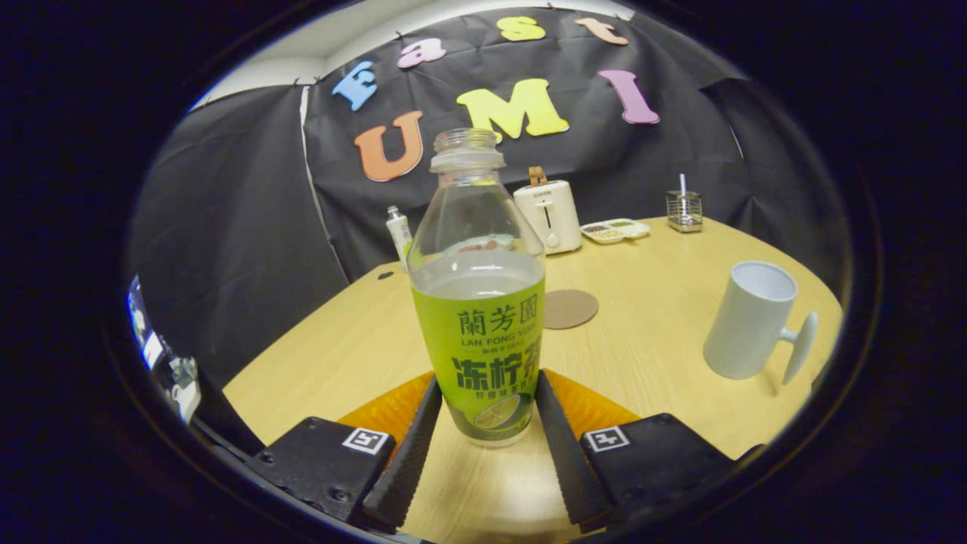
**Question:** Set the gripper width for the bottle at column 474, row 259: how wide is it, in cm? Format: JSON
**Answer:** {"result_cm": 5.4}

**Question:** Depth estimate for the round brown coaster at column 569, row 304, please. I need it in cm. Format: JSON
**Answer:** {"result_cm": 30.1}

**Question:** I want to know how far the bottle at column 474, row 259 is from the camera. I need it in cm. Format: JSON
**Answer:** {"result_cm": 8.9}

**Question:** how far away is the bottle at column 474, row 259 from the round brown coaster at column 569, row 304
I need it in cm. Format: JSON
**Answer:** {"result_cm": 24.2}

